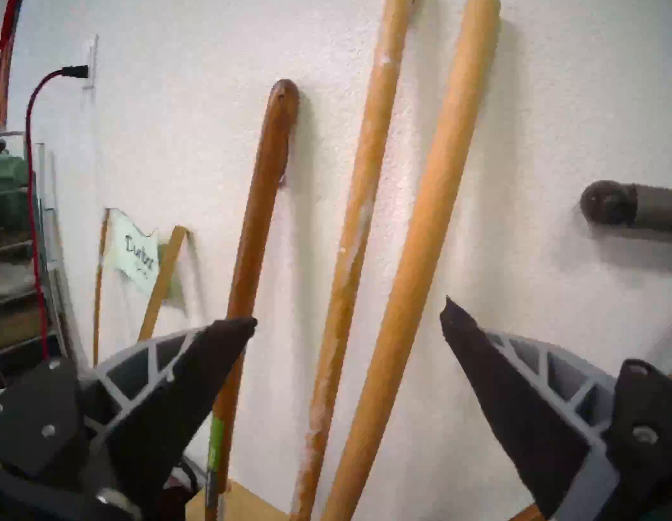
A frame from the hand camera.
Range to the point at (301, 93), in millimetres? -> 355 mm
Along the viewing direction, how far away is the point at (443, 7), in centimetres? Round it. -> 26 cm
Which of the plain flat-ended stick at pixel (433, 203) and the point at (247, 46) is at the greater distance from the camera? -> the point at (247, 46)
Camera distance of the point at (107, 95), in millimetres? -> 560 mm
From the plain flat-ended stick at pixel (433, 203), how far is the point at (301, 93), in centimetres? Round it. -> 23 cm
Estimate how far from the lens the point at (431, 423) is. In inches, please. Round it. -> 15 in
